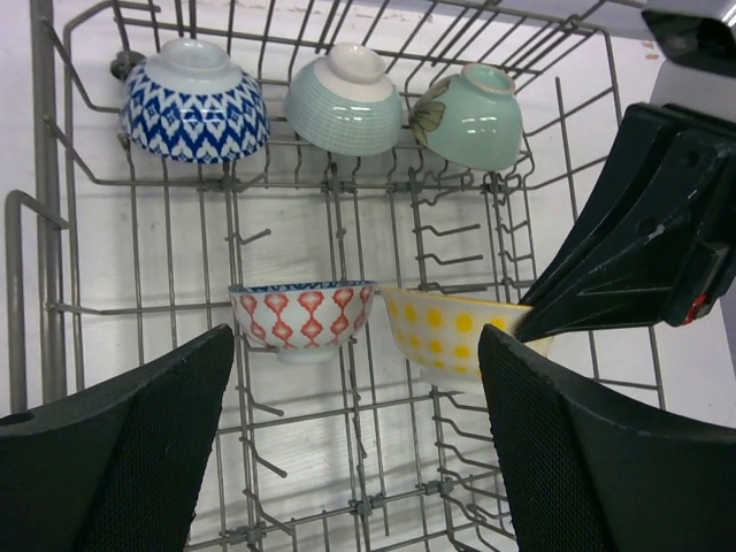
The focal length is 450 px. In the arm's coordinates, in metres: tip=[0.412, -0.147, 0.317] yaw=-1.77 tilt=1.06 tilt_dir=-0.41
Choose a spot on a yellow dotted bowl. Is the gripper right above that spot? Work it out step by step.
Yellow dotted bowl: at (435, 328)
Where the gripper would land: (247, 358)
Gap right in the image ≈ 0.081 m
Gap up in the image ≈ 0.016 m
Image right, in the arm's axes = (cos(yaw), sin(yaw)) = (cos(-1.77), sin(-1.77)) = (-0.198, -0.980)
Image up, in the arm's axes = (-sin(yaw), cos(yaw)) = (0.980, -0.198)
Move = gap right × image right + gap up × image up = 0.081 × (-0.198, -0.980) + 0.016 × (0.980, -0.198) = (0.000, -0.083) m
Target = tip + move = (0.412, -0.147) + (0.000, -0.083) = (0.412, -0.230) m
Distance to move = √(0.000² + (-0.083)²) = 0.083 m
Lined up (within 0.02 m)? 0.083 ≥ 0.02, so no
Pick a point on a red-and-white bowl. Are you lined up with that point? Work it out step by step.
Red-and-white bowl: at (305, 321)
Where the gripper would land: (247, 358)
Gap right in the image ≈ 0.023 m
Gap up in the image ≈ 0.025 m
Image right, in the arm's axes = (cos(yaw), sin(yaw)) = (cos(-1.77), sin(-1.77)) = (-0.198, -0.980)
Image up, in the arm's axes = (-sin(yaw), cos(yaw)) = (0.980, -0.198)
Move = gap right × image right + gap up × image up = 0.023 × (-0.198, -0.980) + 0.025 × (0.980, -0.198) = (0.020, -0.027) m
Target = tip + move = (0.412, -0.147) + (0.020, -0.027) = (0.432, -0.174) m
Distance to move = √(0.020² + (-0.027)²) = 0.034 m
Lined up (within 0.02 m)? 0.034 ≥ 0.02, so no
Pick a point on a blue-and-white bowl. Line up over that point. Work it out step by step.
Blue-and-white bowl: at (196, 108)
Where the gripper would land: (247, 358)
Gap right in the image ≈ -0.060 m
Gap up in the image ≈ 0.174 m
Image right, in the arm's axes = (cos(yaw), sin(yaw)) = (cos(-1.77), sin(-1.77)) = (-0.198, -0.980)
Image up, in the arm's axes = (-sin(yaw), cos(yaw)) = (0.980, -0.198)
Move = gap right × image right + gap up × image up = -0.060 × (-0.198, -0.980) + 0.174 × (0.980, -0.198) = (0.182, 0.024) m
Target = tip + move = (0.412, -0.147) + (0.182, 0.024) = (0.594, -0.123) m
Distance to move = √(0.182² + 0.024²) = 0.184 m
Lined up before the move (within 0.02 m)? 0.184 ≥ 0.02, so no
